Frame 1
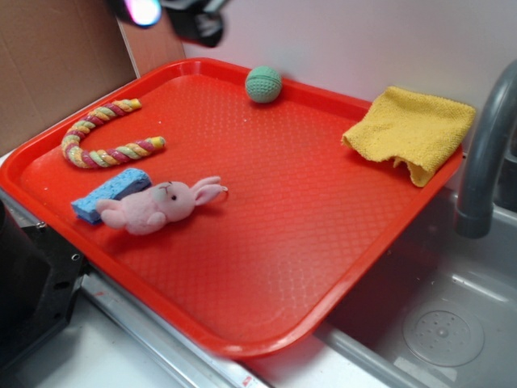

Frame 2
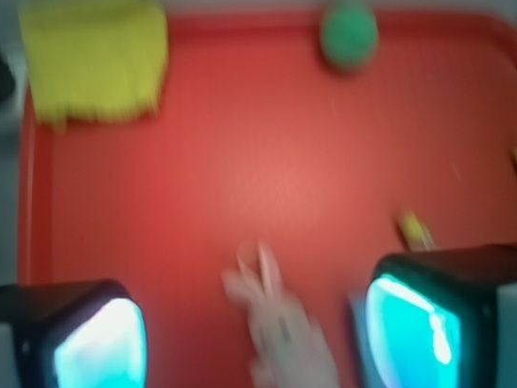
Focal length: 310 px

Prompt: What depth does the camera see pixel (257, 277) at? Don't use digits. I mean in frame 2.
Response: Twenty-one centimetres

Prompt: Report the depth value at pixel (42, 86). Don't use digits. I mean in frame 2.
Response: Twenty-one centimetres

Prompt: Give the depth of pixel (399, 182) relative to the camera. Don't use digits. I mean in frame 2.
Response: Twenty-three centimetres

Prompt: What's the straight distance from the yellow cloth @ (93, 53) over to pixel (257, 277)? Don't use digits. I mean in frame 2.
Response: Twenty centimetres

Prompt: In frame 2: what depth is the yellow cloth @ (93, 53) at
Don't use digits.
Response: Twenty-two centimetres

